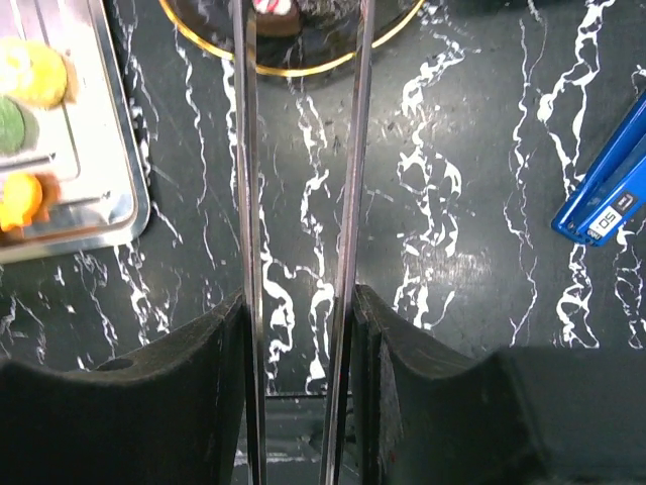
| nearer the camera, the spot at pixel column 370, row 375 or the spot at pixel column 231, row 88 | The spot at pixel column 370, row 375 |
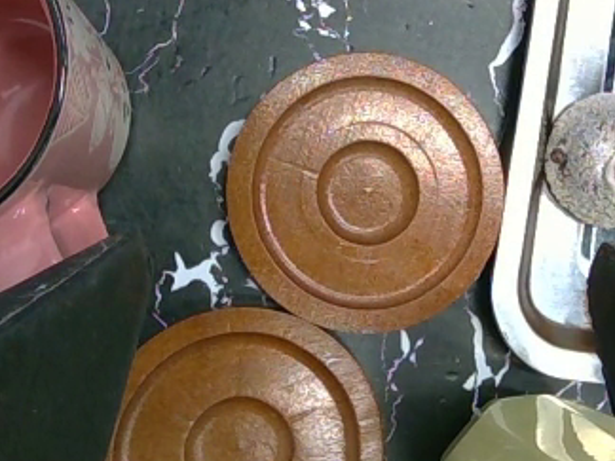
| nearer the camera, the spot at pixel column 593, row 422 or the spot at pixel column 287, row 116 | The spot at pixel column 593, row 422 |
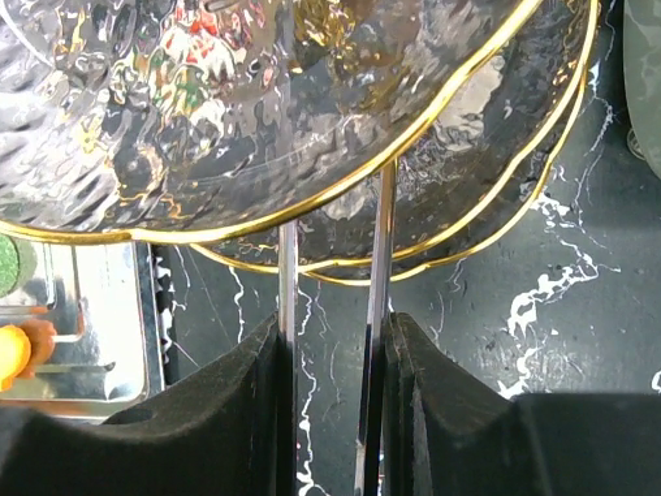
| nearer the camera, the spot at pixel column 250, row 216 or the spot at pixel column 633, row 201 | The spot at pixel column 250, row 216 |
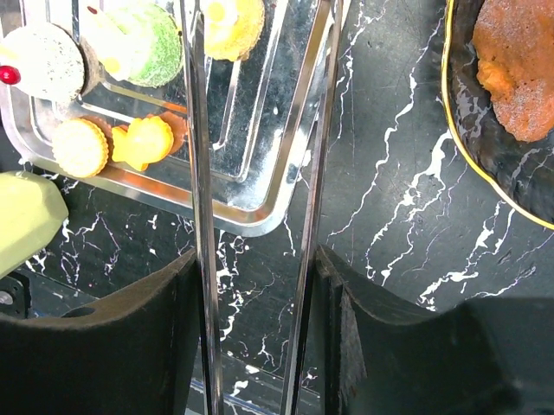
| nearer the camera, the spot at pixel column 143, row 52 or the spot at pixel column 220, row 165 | The spot at pixel column 143, row 52 |
